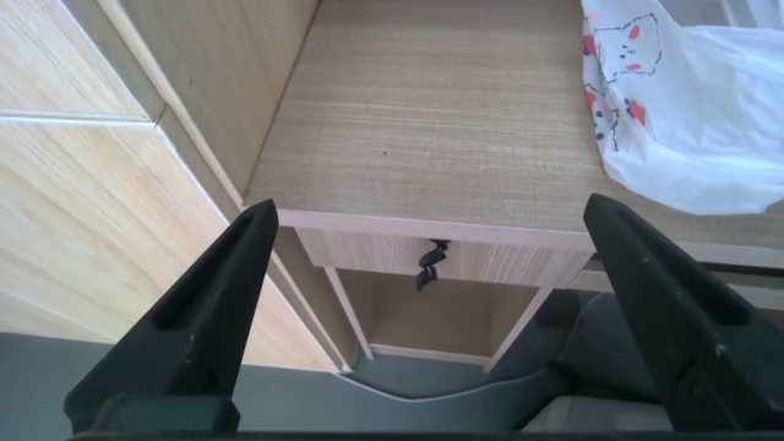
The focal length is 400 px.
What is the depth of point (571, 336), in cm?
95.4
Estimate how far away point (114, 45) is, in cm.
21.3
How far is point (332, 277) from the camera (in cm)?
54.0
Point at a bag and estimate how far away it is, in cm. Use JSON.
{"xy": [684, 83], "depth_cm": 28.6}
